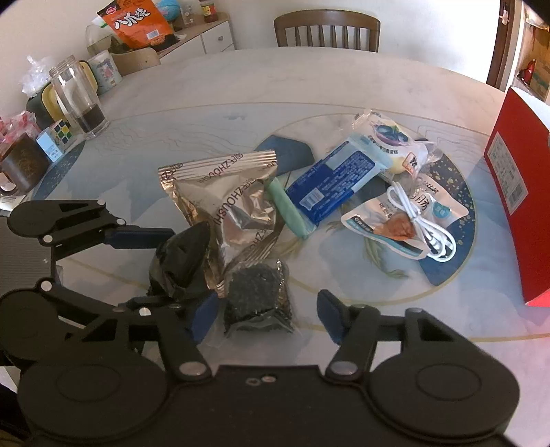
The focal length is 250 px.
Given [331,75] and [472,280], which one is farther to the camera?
[331,75]

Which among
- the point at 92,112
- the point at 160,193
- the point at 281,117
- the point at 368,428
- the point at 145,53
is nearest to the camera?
the point at 368,428

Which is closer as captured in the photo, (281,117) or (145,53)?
(281,117)

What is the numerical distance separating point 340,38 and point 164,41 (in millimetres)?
697

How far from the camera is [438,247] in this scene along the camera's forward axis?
164mm

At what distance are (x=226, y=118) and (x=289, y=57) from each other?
0.243 m

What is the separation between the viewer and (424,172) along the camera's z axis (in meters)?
0.200

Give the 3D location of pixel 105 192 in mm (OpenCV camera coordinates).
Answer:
(-202, -55, 267)

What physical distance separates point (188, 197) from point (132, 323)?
0.359ft

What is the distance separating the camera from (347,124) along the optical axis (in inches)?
10.70

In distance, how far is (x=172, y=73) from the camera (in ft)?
1.537

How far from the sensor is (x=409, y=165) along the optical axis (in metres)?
0.184

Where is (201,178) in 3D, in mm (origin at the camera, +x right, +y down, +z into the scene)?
(-48, -41, 175)

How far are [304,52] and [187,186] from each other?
1.449 ft

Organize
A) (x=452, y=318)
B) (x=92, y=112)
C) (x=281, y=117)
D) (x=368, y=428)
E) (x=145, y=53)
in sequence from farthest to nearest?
(x=145, y=53) > (x=92, y=112) > (x=281, y=117) > (x=452, y=318) > (x=368, y=428)

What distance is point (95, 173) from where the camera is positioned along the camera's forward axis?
0.296m

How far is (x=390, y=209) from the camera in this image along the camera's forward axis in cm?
18.5

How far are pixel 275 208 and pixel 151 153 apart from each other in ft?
0.681

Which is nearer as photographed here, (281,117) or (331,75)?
(281,117)

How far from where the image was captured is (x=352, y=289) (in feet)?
0.555

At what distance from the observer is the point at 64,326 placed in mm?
89

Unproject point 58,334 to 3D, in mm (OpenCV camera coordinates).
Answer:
(-100, 46, 84)

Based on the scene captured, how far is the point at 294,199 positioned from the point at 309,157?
67mm
